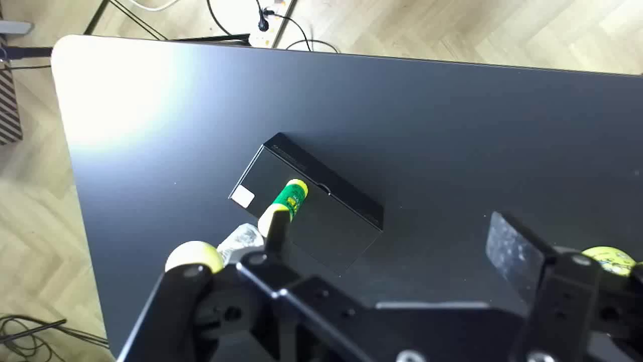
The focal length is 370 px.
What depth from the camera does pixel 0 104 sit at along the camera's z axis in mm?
1514

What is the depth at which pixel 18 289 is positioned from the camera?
6.443ft

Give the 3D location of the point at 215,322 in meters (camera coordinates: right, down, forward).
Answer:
(-0.032, 0.042, 0.111)

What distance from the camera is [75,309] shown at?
1946 millimetres

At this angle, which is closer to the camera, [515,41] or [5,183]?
[515,41]

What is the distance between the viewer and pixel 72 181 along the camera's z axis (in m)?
1.652

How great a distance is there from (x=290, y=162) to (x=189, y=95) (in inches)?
8.07

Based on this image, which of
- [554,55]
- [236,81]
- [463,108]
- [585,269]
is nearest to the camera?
[585,269]

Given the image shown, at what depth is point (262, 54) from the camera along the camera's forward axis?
52.3 centimetres

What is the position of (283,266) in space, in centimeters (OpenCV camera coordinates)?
(-1.2, 2.6, 11.3)

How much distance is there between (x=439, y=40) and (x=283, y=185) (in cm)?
92.2

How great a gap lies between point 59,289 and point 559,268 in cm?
236.2

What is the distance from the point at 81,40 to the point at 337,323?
2.178 ft

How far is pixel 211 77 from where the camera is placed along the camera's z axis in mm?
548

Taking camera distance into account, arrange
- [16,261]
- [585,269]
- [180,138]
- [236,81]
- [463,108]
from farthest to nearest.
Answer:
1. [16,261]
2. [180,138]
3. [236,81]
4. [463,108]
5. [585,269]

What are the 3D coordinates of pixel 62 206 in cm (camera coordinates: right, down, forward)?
(-121.2, 11.1, 171.0)

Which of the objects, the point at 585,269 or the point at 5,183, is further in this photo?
the point at 5,183

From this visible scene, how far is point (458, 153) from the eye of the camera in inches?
20.50

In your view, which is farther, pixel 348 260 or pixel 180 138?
pixel 180 138

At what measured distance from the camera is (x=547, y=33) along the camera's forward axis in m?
1.117

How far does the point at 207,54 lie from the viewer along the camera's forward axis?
53.7 cm

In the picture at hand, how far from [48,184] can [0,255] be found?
1.917 ft

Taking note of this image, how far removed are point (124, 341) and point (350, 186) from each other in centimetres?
62.8
